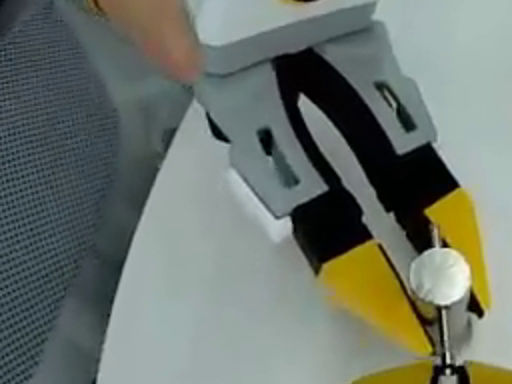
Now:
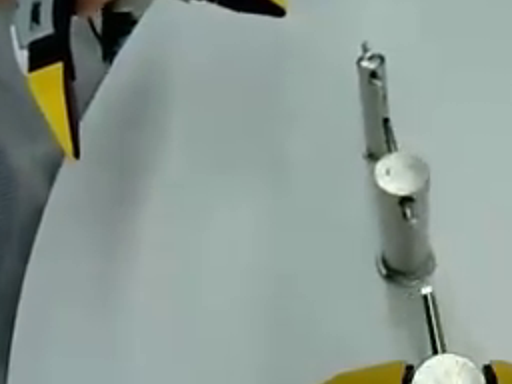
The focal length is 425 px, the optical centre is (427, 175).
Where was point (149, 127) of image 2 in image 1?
hidden
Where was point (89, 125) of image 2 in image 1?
hidden
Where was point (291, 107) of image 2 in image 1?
[450, 88]
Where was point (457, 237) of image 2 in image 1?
out of view
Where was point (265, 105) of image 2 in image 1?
[422, 82]
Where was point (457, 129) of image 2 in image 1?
out of view
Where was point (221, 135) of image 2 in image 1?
hidden
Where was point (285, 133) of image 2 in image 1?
[446, 114]
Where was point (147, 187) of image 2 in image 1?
hidden
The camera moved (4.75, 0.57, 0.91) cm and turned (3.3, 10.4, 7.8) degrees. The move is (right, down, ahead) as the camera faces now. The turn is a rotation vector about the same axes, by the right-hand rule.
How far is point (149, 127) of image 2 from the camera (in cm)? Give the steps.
Match in image 1: hidden, so can't triangulate
Depth ≈ 25.5 cm
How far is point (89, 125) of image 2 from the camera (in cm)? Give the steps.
Match in image 1: hidden, so can't triangulate
Depth ≈ 25.8 cm
